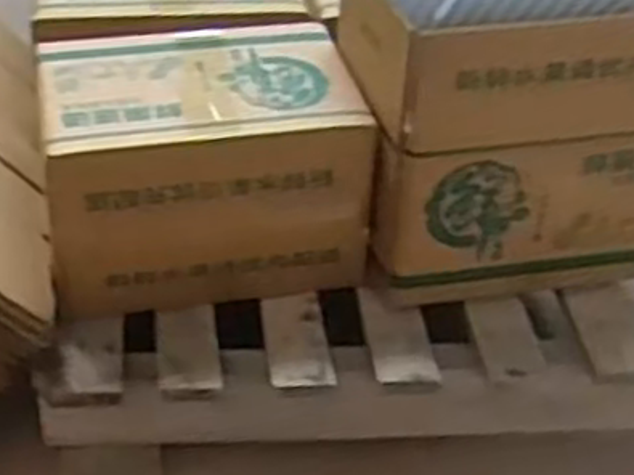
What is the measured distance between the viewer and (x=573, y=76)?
986 mm

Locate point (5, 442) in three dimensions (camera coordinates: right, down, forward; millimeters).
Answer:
(-309, 203, 1091)

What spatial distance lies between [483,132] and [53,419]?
484mm

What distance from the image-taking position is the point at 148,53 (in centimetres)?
108.4

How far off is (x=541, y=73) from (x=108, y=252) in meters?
0.413

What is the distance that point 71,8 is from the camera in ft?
3.713

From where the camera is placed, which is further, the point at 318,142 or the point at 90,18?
the point at 90,18

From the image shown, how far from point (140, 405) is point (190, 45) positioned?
1.159 ft

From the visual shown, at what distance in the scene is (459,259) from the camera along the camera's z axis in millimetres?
1052

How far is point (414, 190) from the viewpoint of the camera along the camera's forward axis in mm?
1009

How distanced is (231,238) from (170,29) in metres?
0.234

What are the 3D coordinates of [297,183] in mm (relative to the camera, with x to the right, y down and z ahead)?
(-18, -50, 1037)

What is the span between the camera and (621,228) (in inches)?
42.60

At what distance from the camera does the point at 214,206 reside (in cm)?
101.6

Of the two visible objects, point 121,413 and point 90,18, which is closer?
point 121,413

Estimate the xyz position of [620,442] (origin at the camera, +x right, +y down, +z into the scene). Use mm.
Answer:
(290, 196, 1115)

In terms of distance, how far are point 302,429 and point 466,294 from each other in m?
0.220

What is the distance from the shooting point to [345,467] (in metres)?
1.080

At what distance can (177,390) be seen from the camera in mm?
1019

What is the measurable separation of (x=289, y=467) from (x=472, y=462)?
0.173 m
